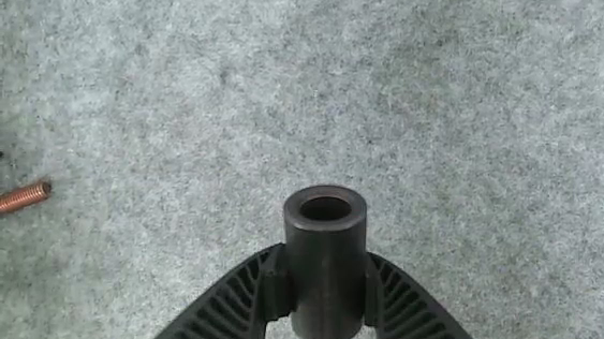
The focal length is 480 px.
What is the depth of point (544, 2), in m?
0.224
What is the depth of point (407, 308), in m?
0.104
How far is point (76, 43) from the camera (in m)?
0.261
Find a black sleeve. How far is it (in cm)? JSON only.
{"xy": [324, 248], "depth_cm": 11.1}
